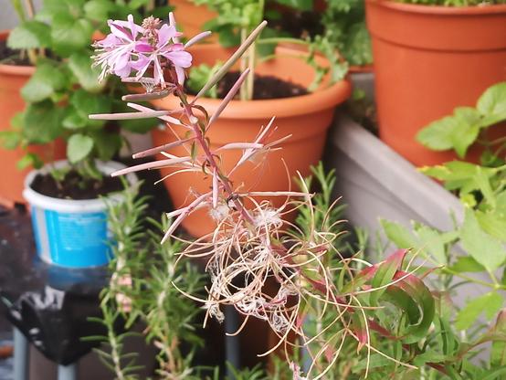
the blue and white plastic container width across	0.14m
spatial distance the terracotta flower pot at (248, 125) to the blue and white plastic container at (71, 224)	0.25m
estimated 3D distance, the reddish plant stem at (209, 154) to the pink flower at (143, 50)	0.07m
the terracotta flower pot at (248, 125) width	0.25m
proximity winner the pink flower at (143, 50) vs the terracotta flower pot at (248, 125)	the pink flower
